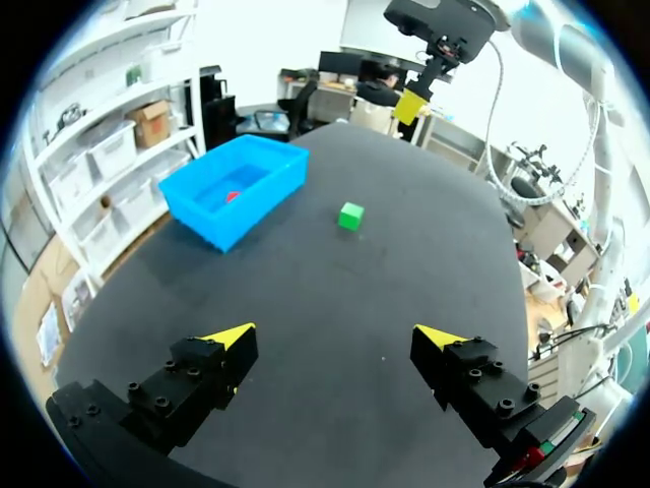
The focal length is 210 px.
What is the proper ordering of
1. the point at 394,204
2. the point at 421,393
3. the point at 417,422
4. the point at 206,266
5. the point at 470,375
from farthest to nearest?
the point at 394,204
the point at 206,266
the point at 421,393
the point at 417,422
the point at 470,375

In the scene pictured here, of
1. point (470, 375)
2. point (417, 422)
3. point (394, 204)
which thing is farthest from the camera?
point (394, 204)

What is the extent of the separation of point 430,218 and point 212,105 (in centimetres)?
162.3

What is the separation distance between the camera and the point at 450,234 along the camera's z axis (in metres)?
0.388

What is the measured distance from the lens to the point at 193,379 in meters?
0.051

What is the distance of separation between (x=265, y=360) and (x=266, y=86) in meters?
2.656

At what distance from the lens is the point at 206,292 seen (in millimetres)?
230

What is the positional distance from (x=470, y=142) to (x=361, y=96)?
166.3 centimetres

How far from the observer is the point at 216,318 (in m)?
0.211

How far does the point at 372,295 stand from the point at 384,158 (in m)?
0.456

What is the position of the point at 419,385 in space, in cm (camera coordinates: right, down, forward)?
(9.8, 15.7, 19.6)

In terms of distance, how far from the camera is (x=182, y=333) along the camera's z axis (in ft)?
0.613

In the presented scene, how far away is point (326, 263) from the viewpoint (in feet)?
0.957

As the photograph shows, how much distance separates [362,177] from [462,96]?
2.640m

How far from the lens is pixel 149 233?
1.031 metres

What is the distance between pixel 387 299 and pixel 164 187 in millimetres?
370

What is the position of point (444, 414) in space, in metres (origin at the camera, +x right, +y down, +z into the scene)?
(0.129, 0.195, 0.171)

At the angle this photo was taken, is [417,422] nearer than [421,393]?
Yes

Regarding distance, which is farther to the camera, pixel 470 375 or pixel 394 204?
pixel 394 204

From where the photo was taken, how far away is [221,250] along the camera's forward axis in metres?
0.273

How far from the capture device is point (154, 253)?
9.73 inches

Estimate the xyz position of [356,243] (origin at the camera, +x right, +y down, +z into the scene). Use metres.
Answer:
(0.035, -0.008, 0.326)

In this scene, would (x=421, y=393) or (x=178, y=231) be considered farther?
(x=178, y=231)
